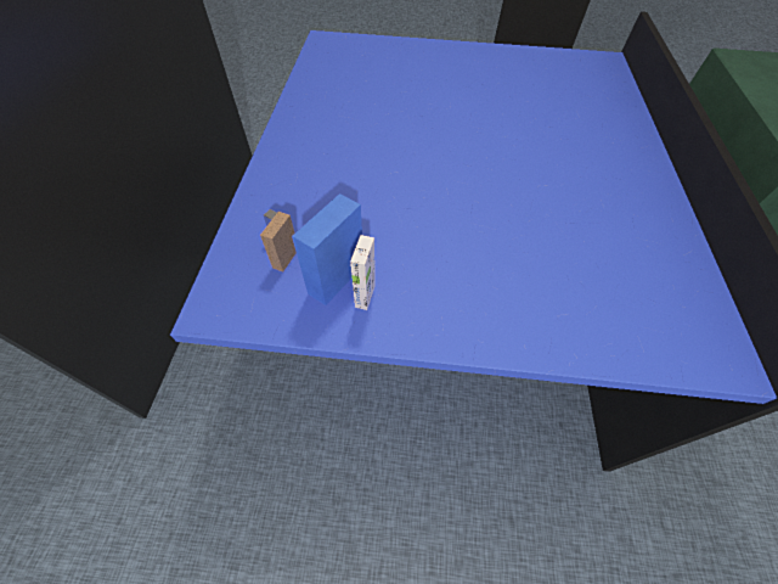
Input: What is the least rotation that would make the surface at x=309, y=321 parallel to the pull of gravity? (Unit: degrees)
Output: 90°
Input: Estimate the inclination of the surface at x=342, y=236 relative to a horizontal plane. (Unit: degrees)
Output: 90°
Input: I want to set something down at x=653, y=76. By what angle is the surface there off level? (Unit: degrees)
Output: 90°
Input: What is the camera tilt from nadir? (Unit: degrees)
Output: 34°
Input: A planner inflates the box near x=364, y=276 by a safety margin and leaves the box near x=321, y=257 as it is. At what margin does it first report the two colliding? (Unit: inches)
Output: 1.0 in
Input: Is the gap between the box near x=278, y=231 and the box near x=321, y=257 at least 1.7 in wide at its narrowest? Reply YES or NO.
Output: YES
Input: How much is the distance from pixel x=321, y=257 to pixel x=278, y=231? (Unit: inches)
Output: 5.1 in
